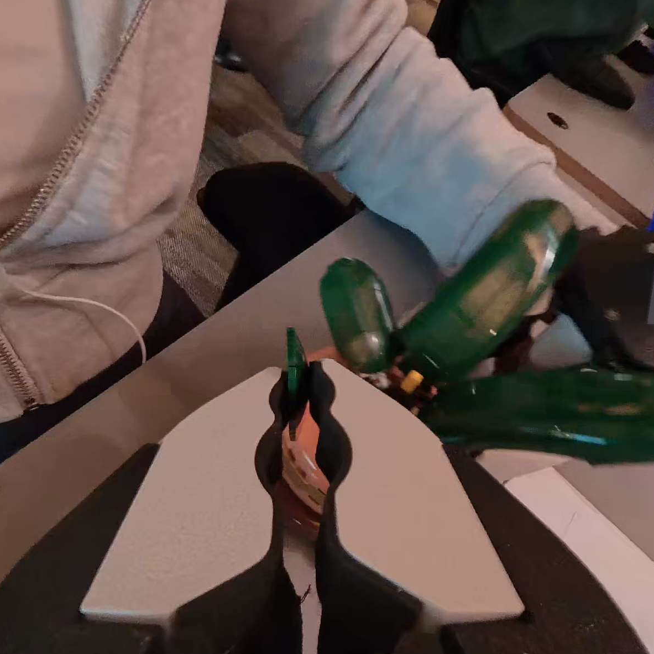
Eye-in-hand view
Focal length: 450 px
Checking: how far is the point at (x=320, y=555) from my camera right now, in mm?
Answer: Looks like 74 mm.
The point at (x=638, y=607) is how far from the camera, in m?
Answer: The point at (x=638, y=607) sits about 0.255 m away.
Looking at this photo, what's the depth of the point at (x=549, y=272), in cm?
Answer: I'd say 16.0 cm.
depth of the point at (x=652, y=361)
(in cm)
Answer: Around 20.1 cm.
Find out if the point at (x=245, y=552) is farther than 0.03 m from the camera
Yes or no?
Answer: yes
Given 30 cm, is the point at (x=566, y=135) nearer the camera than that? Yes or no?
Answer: no
